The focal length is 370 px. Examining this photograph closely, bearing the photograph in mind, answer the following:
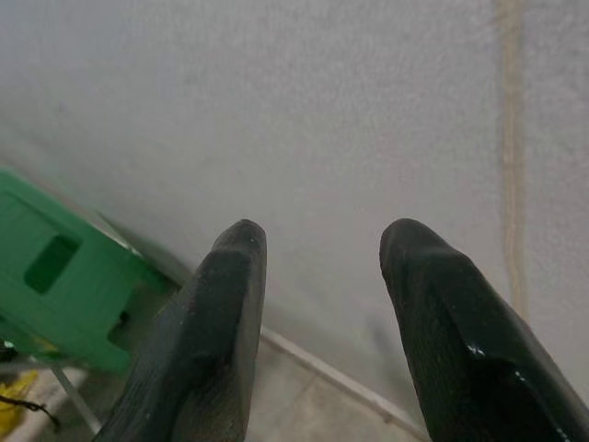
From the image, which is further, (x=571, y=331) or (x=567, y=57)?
(x=571, y=331)

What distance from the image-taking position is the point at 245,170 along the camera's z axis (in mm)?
264

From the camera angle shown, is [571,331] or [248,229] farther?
[571,331]

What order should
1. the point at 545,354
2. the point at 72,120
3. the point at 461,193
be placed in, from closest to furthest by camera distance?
the point at 545,354, the point at 461,193, the point at 72,120

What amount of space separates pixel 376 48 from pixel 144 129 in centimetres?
23.6

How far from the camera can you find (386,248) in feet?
0.323

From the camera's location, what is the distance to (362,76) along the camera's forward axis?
5.77 inches

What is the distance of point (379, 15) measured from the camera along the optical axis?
12.4 centimetres

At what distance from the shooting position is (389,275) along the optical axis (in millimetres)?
95

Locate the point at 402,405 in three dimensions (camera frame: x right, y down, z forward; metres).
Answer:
(0.172, 0.299, 0.586)

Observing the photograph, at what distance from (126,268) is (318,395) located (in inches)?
21.32

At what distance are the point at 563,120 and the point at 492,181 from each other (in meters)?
0.037

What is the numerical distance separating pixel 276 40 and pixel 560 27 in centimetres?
10.1

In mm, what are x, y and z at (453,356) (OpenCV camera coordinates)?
(27, 23, 62)

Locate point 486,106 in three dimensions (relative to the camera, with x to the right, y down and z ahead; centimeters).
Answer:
(6.5, -3.7, 12.5)

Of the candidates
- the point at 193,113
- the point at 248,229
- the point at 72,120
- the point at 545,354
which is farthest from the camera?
the point at 72,120

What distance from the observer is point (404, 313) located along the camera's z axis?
8.4 cm

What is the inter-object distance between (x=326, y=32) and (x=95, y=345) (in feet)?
3.025

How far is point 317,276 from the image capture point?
1.119ft

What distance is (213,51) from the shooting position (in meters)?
0.184

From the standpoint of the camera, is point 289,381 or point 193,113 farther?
point 289,381

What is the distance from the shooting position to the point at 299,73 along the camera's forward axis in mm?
164

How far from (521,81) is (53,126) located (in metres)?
0.546
